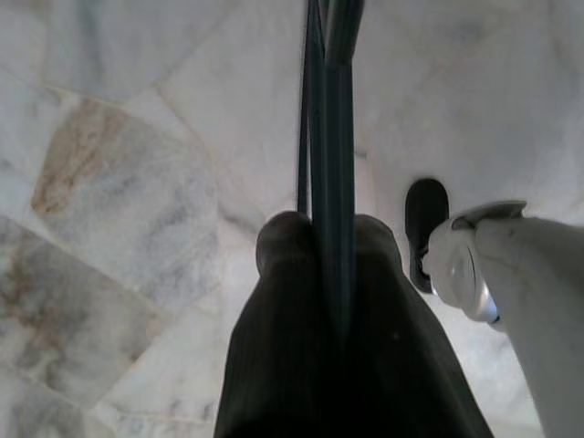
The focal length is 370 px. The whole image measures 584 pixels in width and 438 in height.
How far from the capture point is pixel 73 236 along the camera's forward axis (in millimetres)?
733

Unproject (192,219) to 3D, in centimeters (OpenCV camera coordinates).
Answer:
(-19.5, -0.2, 68.3)

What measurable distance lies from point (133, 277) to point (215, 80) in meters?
0.406

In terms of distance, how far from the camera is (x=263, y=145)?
642 millimetres

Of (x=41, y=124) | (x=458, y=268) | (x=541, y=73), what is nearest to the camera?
(x=458, y=268)

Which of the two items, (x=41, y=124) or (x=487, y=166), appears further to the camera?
(x=41, y=124)

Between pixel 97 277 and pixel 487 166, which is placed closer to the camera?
pixel 487 166

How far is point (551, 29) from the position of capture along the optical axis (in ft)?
1.793

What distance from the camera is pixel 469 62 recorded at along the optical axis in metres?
0.567

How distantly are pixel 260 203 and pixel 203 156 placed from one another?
0.434ft

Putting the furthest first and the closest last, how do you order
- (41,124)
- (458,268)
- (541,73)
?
(41,124) → (541,73) → (458,268)

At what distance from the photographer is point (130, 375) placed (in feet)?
2.480

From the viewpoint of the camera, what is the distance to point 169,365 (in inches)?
28.98

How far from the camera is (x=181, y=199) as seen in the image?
68.1 centimetres

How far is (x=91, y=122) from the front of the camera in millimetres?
692

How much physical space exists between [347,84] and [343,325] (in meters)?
0.043

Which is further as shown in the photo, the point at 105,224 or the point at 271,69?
the point at 105,224

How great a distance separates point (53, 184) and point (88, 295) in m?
0.231

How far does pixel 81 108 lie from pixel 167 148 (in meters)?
0.190

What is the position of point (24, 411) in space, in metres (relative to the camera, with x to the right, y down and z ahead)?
(-0.607, 0.422, 0.818)

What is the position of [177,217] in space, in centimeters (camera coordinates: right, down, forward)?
(-22.3, -0.5, 68.7)

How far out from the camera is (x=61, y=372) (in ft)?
2.575

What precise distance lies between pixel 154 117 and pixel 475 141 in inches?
21.67
